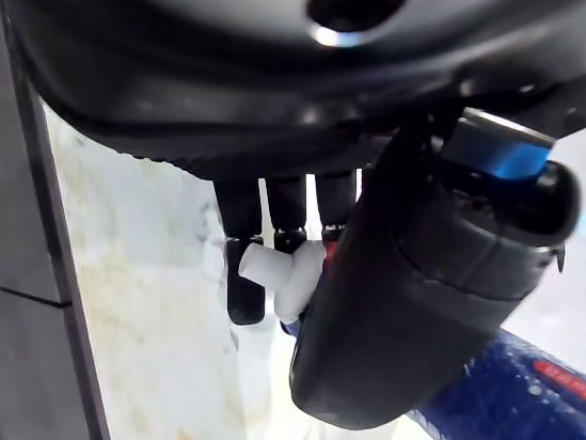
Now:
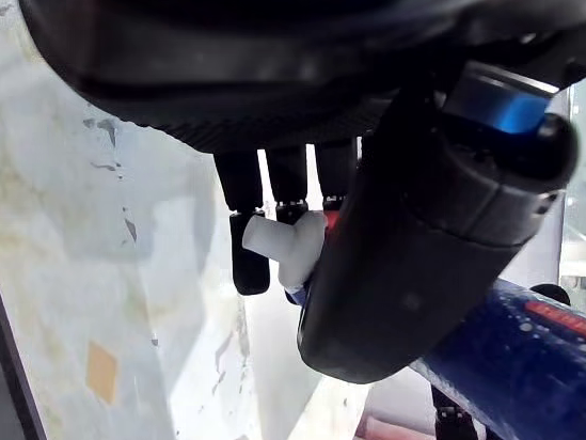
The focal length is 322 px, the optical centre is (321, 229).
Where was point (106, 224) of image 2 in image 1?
[207, 328]
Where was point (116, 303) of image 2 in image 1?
[210, 401]
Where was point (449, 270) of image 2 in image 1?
on the gripper
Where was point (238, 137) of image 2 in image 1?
on the gripper
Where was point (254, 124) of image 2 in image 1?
on the gripper
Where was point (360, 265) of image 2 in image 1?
on the gripper
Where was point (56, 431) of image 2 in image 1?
out of view
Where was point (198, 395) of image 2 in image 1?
out of view
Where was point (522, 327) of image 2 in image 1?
on the gripper
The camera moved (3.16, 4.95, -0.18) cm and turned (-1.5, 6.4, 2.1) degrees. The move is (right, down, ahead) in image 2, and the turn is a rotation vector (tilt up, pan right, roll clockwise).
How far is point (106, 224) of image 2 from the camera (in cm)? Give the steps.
In image 1: (207, 328)
Lens distortion: small
Without the rotation = (207, 328) rotated by (1.5, -6.4, -2.1) degrees = (170, 328)
Parallax in y = 328 − 224 = 104 px
Pixels from centre = 328 − 229 = 99 px
Depth = (focal length × move down − pixels from centre × move ahead) / parallax = (322 × 4.95 − 99 × (-0.18)) / 104 = (1593.9 − (-17.82)) / 104 = 1611.72 / 104 = 15.5 cm
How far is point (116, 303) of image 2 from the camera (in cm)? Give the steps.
In image 1: (210, 401)
Lens distortion: small
Without the rotation = (210, 401) rotated by (1.5, -6.4, -2.1) degrees = (176, 402)
Parallax in y = 402 − 303 = 99 px
Pixels from centre = 402 − 229 = 173 px
Depth = (focal length × move down − pixels from centre × move ahead) / parallax = (322 × 4.95 − 173 × (-0.18)) / 99 = (1593.9 − (-31.14)) / 99 = 1625.04 / 99 = 16.4 cm
